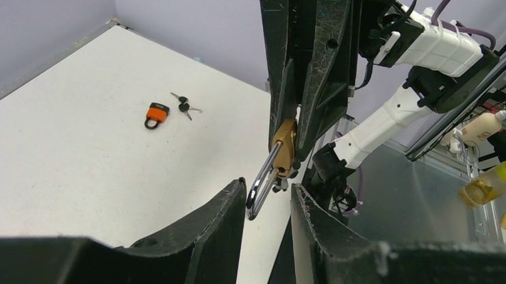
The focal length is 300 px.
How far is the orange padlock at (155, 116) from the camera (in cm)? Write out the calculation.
Actual span: about 6.5 cm
Edges: (151, 128), (161, 104)
Span in the image = sqrt((161 - 151)^2 + (128 - 104)^2) = 26 px
Depth = focal length * actual span / span in the image = 300 * 6.5 / 26 = 75.0 cm
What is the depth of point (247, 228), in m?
0.640
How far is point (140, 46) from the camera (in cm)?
88.0
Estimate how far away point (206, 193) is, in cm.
66.2
